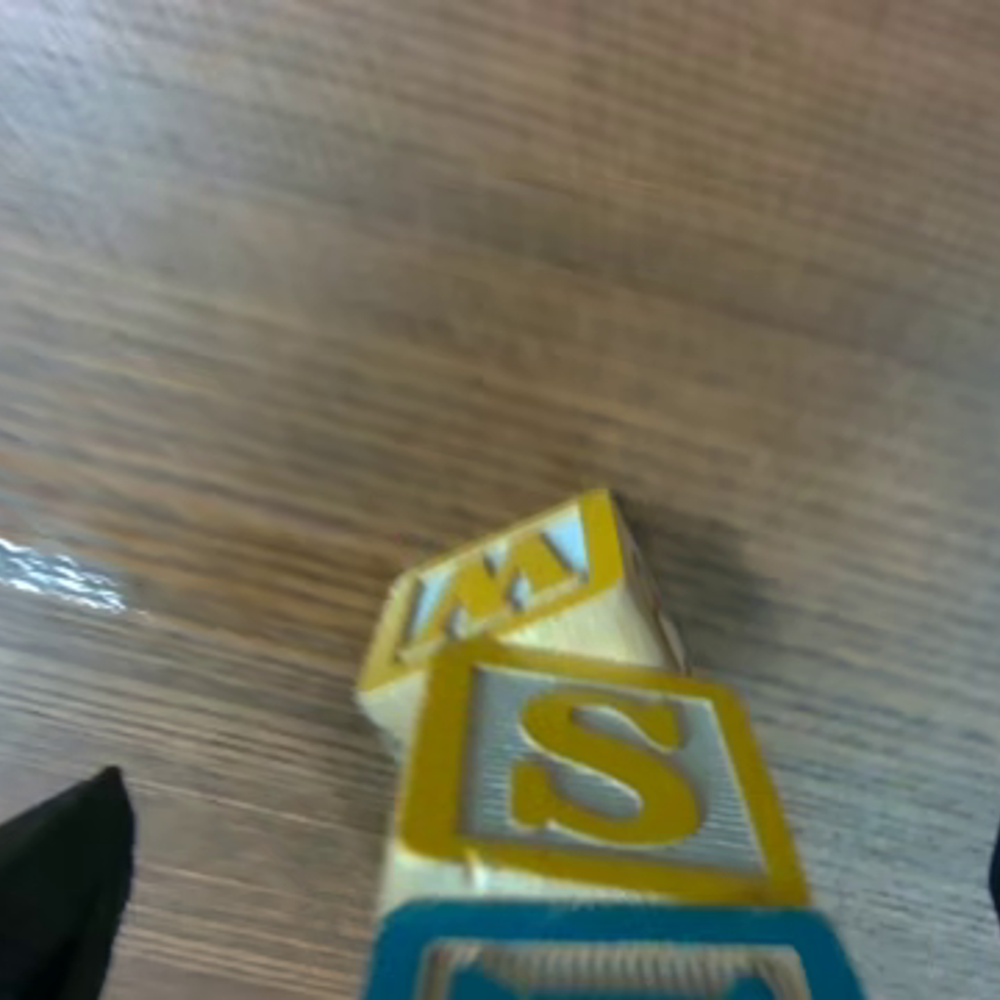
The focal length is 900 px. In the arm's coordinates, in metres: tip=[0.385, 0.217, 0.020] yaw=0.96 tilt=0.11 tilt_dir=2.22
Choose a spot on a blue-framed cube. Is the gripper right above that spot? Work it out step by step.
Blue-framed cube: pixel (601, 956)
Spot straight below the gripper: (556, 685)
Gap right in the picture ~ 0.002 m
Gap up in the picture ~ 0.017 m (measured parallel to the ground, though from here the point appears below the landing spot)
Picture right, in the arm's axes = (cos(yaw), sin(yaw)) = (cos(0.96), sin(0.96)) = (0.574, 0.819)
Picture up, in the arm's axes = (-sin(yaw), cos(yaw)) = (-0.819, 0.574)
Move = gap right * picture right + gap up * picture up = 0.002 * (0.574, 0.819) + 0.017 * (-0.819, 0.574) = (-0.013, 0.011) m
Target = tip + move = (0.385, 0.217) + (-0.013, 0.011) = (0.372, 0.228) m
Length of the move = sqrt((-0.013)**2 + 0.011**2) = 0.017 m
Lined up (within 0.02 m)? 0.017 < 0.02, so yes
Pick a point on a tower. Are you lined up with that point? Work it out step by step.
Tower: pixel (579, 779)
Spot straight below the gripper: (556, 685)
Gap right in the picture ~ 0.001 m
Gap up in the picture ~ 0.020 m (measured parallel to the ground, though from here the point appears below the landing spot)
Picture right, in the arm's axes = (cos(yaw), sin(yaw)) = (cos(0.96), sin(0.96)) = (0.574, 0.819)
Picture up, in the arm's axes = (-sin(yaw), cos(yaw)) = (-0.819, 0.574)
Move = gap right * picture right + gap up * picture up = 0.001 * (0.574, 0.819) + 0.020 * (-0.819, 0.574) = (-0.016, 0.012) m
Target = tip + move = (0.385, 0.217) + (-0.016, 0.012) = (0.369, 0.229) m
Length of the move = sqrt((-0.016)**2 + 0.012**2) = 0.02000 m
Lined up (within 0.02 m)? 0.02000 >= 0.02, so no
